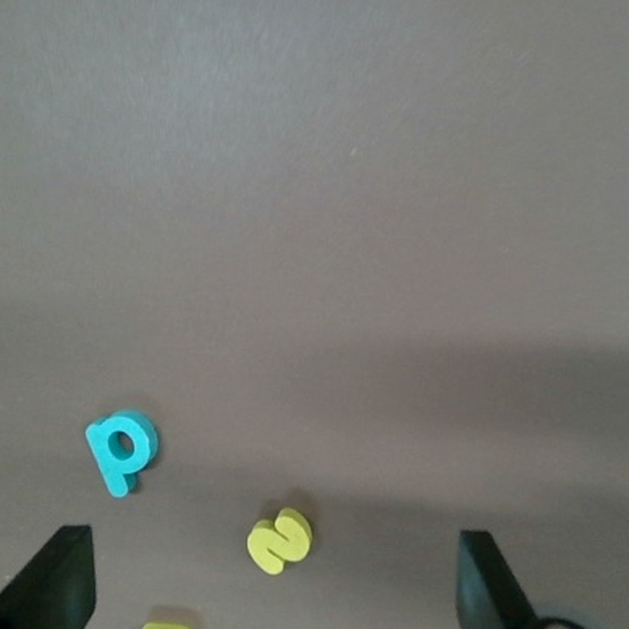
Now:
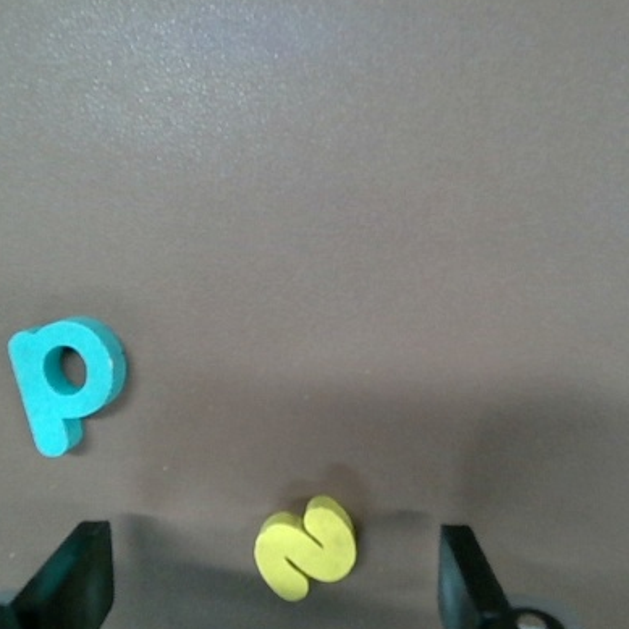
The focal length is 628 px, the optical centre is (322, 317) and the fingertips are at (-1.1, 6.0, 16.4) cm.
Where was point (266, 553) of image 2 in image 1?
[254, 546]
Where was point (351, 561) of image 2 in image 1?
[307, 548]
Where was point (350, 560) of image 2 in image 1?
[306, 547]
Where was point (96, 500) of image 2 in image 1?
[149, 520]
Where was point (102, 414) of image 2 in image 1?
[147, 468]
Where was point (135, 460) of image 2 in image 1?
[170, 493]
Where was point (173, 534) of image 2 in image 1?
[200, 536]
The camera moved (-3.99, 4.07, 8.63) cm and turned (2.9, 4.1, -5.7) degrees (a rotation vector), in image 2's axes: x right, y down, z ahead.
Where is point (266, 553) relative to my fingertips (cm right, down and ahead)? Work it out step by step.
Same point in image 1: (254, 546)
Lens distortion: small
Corrected for the turn = (254, 546) rotated by (-2.9, -4.1, 5.7) degrees = (181, 575)
Parallax in x = 181 - 266 = -85 px
Pixels from centre = 181 - 322 = -141 px
Depth = (focal length * move right - pixels from centre * move ahead) / parallax = (628 * (-3.99) - (-141) * 8.63) / (-85) = (-2505.72 - (-1216.83)) / (-85) = -1288.89 / (-85) = 15.2 cm
Right of the camera = (x - centre x) * depth / focal length = (266 - 322) * 15.2 / 628 = -1.4 cm
Down from the camera = (y - centre y) * depth / focal length = (553 - 317) * 15.2 / 628 = 5.7 cm
From the fingertips = (right, down, depth) - fingertips = (-1.4, 5.7, 15.2) - (-1.1, 6.0, 16.4) = (-0.3, -0.3, -1.2) cm
Between the fingers? yes
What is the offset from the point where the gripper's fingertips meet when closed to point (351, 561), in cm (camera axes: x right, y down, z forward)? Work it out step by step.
Same point in image 1: (307, 548)
Lens distortion: small
Corrected for the turn = (307, 548) rotated by (-2.9, -4.1, 5.7) degrees = (236, 581)
Parallax in x = 236 - 351 = -115 px
Pixels from centre = 236 - 322 = -86 px
Depth = (focal length * move right - pixels from centre * move ahead) / parallax = (628 * (-3.99) - (-86) * 8.63) / (-115) = (-2505.72 - (-742.18)) / (-115) = -1763.54 / (-115) = 15.3 cm
Right of the camera = (x - centre x) * depth / focal length = (351 - 322) * 15.3 / 628 = 0.7 cm
Down from the camera = (y - centre y) * depth / focal length = (561 - 317) * 15.3 / 628 = 5.9 cm
From the fingertips = (right, down, depth) - fingertips = (0.7, 5.9, 15.3) - (-1.1, 6.0, 16.4) = (1.8, -0.1, -1.1) cm
Between the fingers? yes
